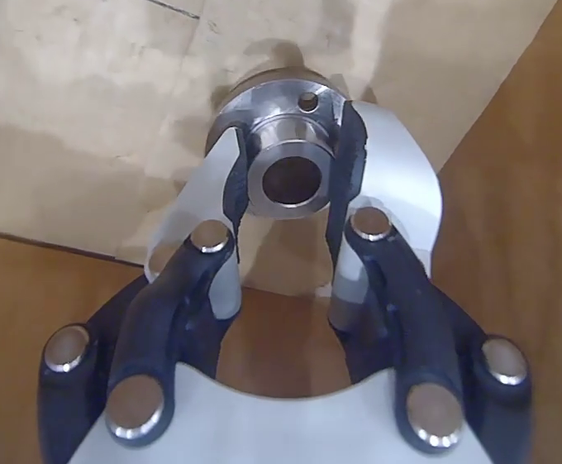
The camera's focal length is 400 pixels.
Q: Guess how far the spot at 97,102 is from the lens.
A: 125mm.
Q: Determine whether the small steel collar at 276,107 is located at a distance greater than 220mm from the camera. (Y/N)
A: N.
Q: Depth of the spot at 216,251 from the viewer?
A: 88mm.
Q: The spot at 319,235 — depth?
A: 179mm.
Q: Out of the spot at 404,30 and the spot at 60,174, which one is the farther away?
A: The spot at 60,174.
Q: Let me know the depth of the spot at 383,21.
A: 113mm.
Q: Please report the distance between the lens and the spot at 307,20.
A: 111mm.
